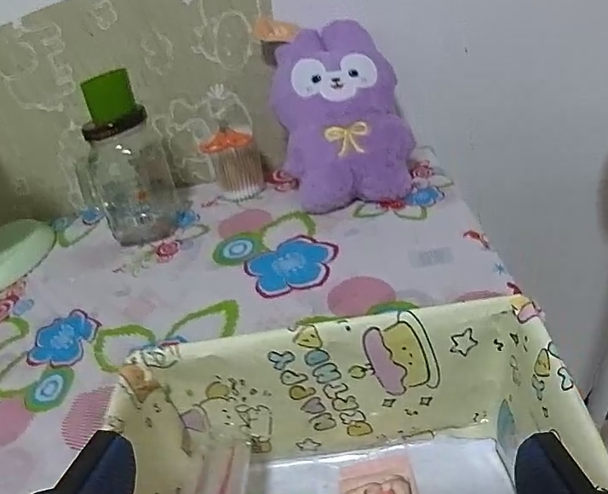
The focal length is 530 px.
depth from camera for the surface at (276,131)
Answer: Around 65.8 centimetres
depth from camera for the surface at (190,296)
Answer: Around 45.8 centimetres
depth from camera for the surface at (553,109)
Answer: Around 65.0 centimetres
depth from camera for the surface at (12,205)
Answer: Around 68.1 centimetres
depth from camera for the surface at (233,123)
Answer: Around 64.9 centimetres
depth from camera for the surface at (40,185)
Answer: Around 67.1 centimetres
